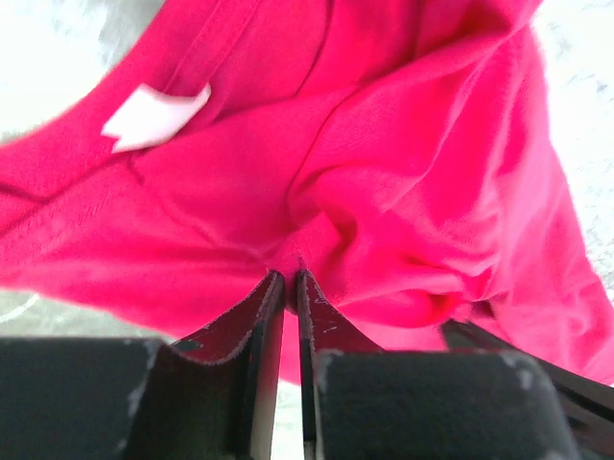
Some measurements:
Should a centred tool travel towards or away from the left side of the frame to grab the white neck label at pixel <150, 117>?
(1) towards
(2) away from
(1)
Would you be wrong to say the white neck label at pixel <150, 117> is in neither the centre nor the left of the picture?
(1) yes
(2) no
(1)
